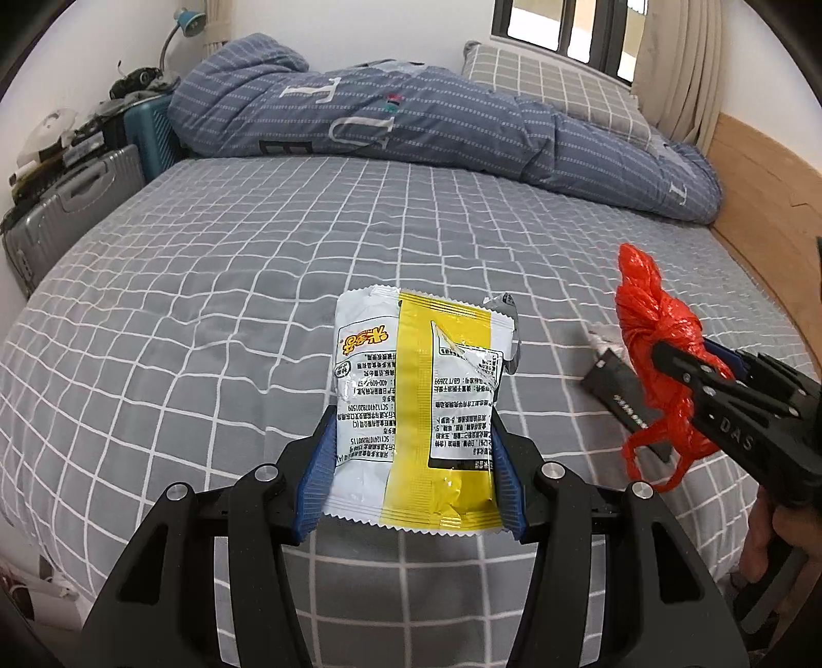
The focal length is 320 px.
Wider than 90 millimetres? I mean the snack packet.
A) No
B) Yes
A) No

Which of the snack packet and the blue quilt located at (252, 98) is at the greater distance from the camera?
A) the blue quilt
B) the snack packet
A) the blue quilt

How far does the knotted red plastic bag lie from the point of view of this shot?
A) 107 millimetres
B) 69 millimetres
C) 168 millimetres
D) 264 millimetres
C) 168 millimetres

